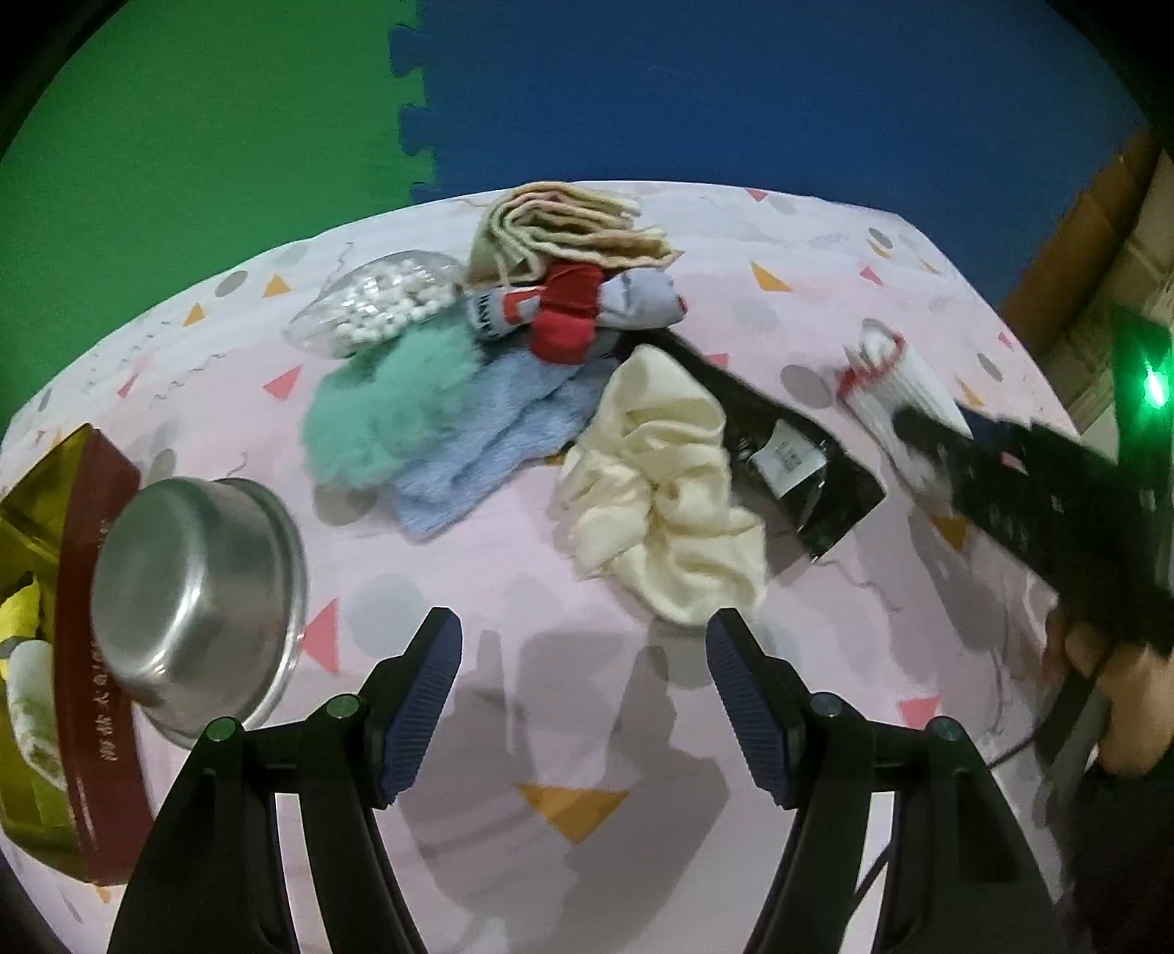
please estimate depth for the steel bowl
The camera is 12.7 cm from the steel bowl.
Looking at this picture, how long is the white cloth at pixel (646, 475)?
Around 8.9 cm long.
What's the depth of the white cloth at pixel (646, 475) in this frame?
Roughly 14.7 cm from the viewpoint.
